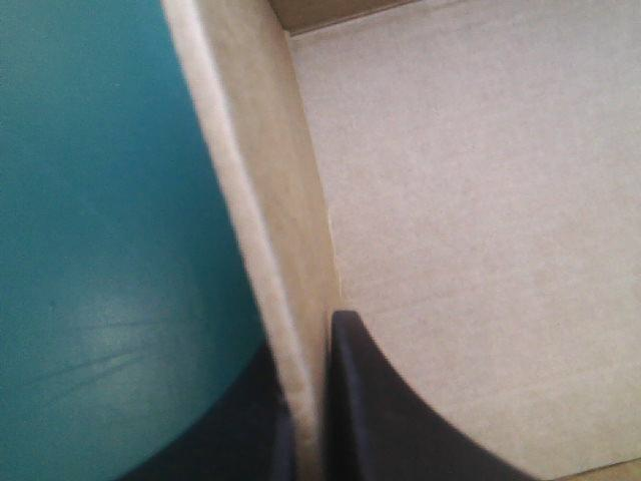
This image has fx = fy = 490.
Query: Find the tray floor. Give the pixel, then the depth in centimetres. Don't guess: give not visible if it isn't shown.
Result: 472,200, 17.4 cm
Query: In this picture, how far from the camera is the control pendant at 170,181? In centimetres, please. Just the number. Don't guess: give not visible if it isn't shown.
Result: not visible
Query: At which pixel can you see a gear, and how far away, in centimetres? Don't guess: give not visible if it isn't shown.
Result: not visible
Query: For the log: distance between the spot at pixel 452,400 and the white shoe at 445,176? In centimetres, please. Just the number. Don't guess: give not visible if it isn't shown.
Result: not visible
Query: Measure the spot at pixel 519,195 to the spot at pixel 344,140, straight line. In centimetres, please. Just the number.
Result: 6.4
